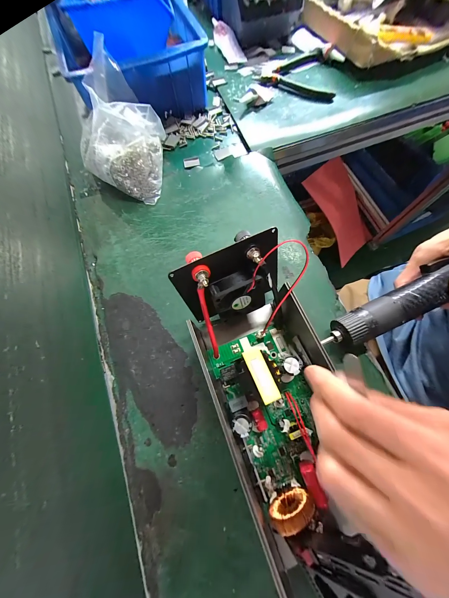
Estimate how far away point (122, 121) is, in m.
0.233
